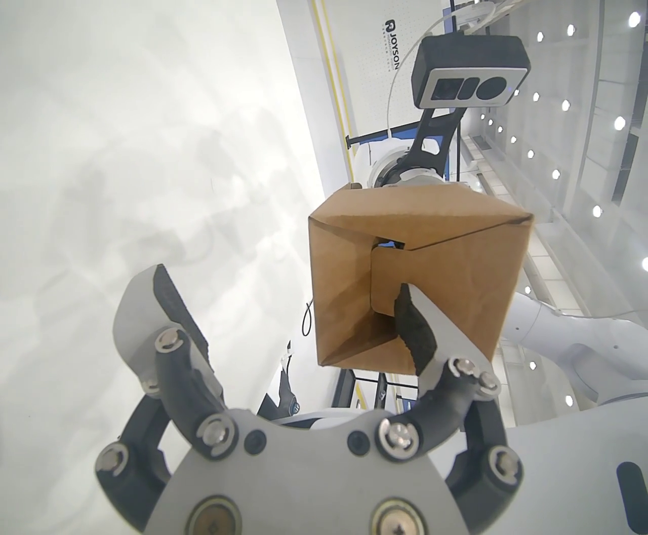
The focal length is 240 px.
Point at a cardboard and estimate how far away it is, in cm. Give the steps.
Position in the image: (467, 240)
Opposite edges: (312, 280), (517, 278)
Apparent size = sqrt((517 - 312)^2 + (280 - 278)^2) = 205 px
True size: about 9.7 cm
Distance = focal length * true size / apparent size = 240 * 9.7 / 205 = 11.4 cm
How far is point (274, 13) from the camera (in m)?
0.40
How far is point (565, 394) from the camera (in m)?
3.60
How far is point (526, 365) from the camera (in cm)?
434.6
